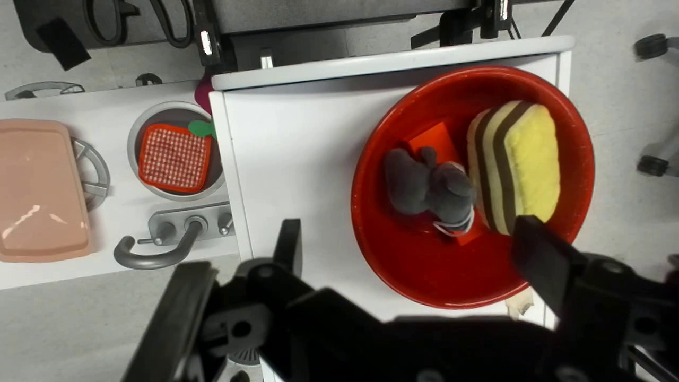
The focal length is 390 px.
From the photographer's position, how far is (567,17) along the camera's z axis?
110.9cm

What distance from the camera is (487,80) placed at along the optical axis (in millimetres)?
236

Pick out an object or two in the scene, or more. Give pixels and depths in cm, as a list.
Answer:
- boxy white cabinet (297, 148): 27.7 cm
- shiny red bowl (435, 270): 28.0 cm

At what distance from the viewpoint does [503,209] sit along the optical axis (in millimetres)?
243

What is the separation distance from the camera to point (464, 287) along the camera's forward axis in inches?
10.65

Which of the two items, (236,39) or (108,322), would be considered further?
(108,322)

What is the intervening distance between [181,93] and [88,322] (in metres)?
0.935

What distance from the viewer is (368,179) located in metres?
0.253

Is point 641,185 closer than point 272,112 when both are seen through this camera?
No

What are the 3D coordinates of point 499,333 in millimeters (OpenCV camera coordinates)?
(38, 34, 92)

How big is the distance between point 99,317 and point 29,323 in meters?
0.192

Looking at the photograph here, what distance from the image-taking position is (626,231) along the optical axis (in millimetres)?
1348

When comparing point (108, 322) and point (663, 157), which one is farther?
point (663, 157)

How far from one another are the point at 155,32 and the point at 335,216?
239mm

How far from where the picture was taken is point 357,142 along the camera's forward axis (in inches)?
11.08

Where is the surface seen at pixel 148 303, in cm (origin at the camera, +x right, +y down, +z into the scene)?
(-58.2, 34.6, 119.1)

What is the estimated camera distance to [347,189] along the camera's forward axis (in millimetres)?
290

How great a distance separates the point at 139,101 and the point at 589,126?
125.0cm
